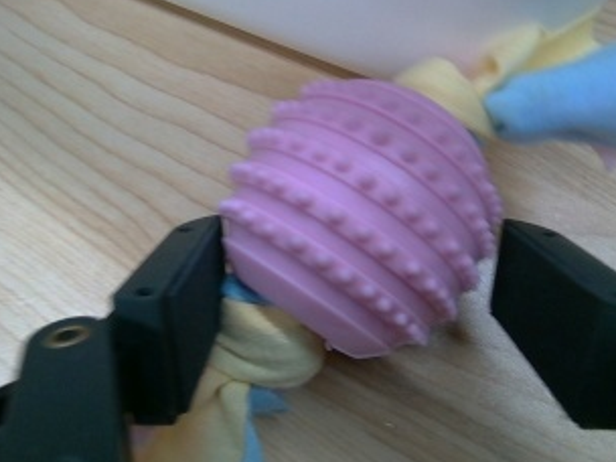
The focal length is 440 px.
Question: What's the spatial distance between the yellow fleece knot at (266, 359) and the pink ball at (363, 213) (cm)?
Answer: 3.3 centimetres.

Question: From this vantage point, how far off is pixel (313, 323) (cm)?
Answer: 7.8 centimetres.

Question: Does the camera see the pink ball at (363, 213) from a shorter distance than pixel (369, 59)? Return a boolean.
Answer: True

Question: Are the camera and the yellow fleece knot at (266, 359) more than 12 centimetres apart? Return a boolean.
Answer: False

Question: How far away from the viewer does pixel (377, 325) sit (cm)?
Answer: 7.6 centimetres.

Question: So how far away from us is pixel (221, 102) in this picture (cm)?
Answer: 14.7 centimetres.

